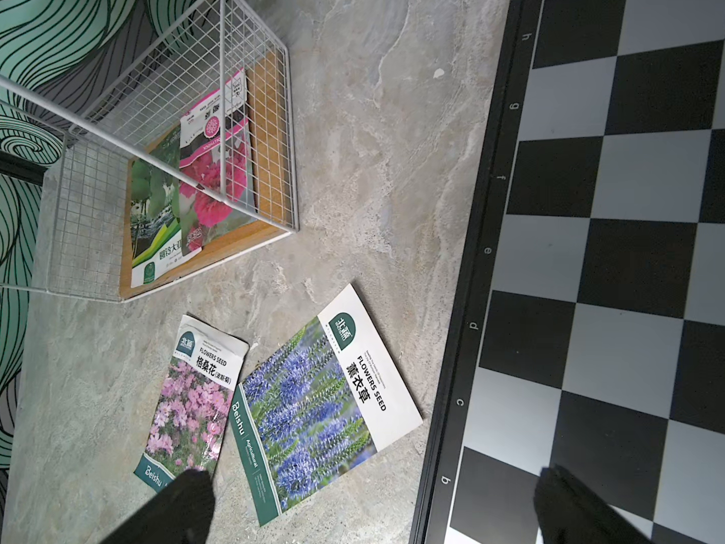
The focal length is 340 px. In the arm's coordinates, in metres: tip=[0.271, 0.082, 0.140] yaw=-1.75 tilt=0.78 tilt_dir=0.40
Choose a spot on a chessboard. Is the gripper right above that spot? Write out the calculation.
Chessboard: at (644, 360)
Where the gripper would land: (461, 422)
Error right in the picture ≈ 0.082 m
Error up in the picture ≈ 0.032 m
Picture right, in the arm's axes = (cos(yaw), sin(yaw)) = (cos(-1.75), sin(-1.75)) = (-0.178, -0.984)
Picture up, in the arm's axes = (-sin(yaw), cos(yaw)) = (0.984, -0.178)
Move = error right × picture right + error up × picture up = 0.082 × (-0.178, -0.984) + 0.032 × (0.984, -0.178) = (0.017, -0.086) m
Goal = tip + move = (0.271, 0.082) + (0.017, -0.086) = (0.288, -0.004) m
Length of the move = √(0.017² + (-0.086)²) = 0.088 m
Lined up (within 0.02 m)? 0.088 ≥ 0.02, so no
